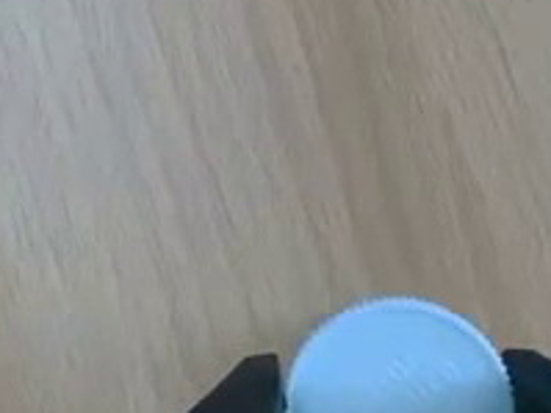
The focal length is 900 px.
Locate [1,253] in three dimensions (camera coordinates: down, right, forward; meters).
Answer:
(0.008, -0.047, 0.156)

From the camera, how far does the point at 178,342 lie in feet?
0.51

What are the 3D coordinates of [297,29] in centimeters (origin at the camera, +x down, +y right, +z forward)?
(-3.1, 0.4, 15.8)

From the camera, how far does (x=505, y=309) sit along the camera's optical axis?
0.15 metres

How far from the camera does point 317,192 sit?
0.510ft

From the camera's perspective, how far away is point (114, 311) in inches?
6.09

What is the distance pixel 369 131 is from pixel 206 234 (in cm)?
3.3

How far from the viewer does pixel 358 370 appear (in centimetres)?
9.9

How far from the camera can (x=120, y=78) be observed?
157 millimetres

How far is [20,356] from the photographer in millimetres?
155

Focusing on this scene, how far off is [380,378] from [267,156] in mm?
65

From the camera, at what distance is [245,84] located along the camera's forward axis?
15.7 centimetres

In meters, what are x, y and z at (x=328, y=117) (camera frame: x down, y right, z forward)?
(-0.015, 0.009, 0.156)

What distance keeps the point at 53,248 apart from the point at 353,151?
0.178 feet

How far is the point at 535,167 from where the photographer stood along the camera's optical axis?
155 mm

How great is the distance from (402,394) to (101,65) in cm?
8.7
